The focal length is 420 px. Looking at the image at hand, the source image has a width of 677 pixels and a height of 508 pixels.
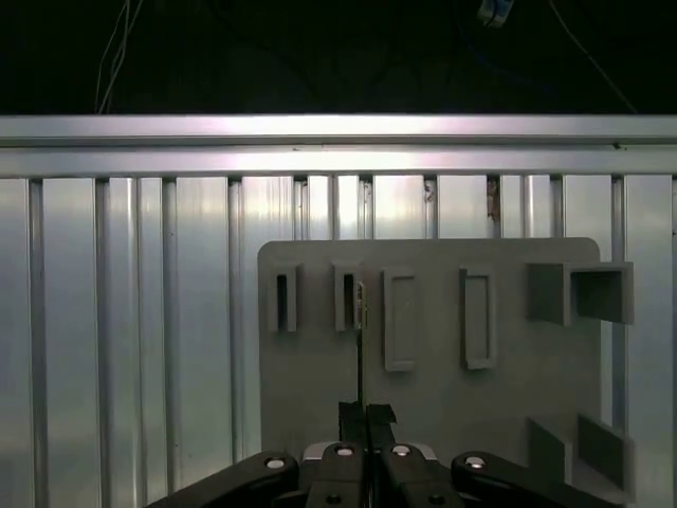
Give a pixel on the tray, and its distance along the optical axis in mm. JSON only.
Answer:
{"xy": [444, 414], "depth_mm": 251}

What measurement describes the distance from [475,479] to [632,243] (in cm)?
23.2

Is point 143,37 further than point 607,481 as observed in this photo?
Yes

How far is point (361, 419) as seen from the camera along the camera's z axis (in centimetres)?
14.8

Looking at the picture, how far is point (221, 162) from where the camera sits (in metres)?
0.254

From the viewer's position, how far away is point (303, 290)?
248mm

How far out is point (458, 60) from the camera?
107.3 cm

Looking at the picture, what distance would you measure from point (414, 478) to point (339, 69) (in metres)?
1.101

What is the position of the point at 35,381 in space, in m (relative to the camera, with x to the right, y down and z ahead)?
(-0.183, 0.074, 0.252)

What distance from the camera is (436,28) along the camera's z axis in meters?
1.071

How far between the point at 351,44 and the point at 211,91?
0.376m

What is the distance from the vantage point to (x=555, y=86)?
1087 millimetres

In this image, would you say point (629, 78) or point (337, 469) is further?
point (629, 78)

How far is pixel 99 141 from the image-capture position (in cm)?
25.2

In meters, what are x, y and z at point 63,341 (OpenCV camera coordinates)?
(-0.165, 0.049, 0.251)

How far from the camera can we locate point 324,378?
249 millimetres

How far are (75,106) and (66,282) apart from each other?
3.381 feet

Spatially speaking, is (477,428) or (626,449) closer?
(626,449)
